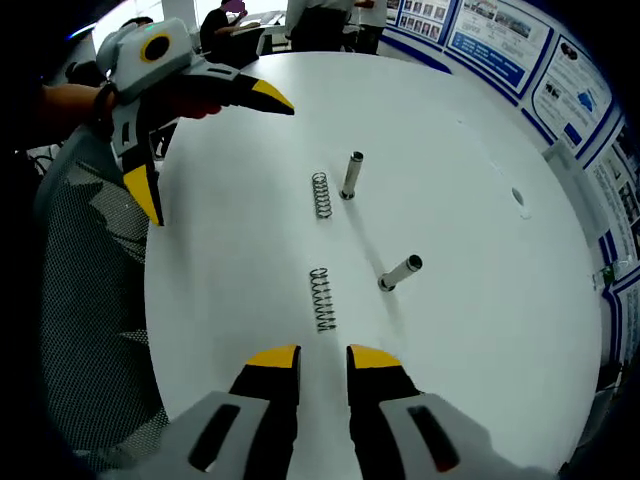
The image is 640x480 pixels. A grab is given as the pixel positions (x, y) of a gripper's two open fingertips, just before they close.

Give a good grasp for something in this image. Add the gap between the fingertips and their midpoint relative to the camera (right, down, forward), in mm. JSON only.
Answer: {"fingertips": [[389, 299], [404, 253]], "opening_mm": 41, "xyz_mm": [58, 22, 157]}

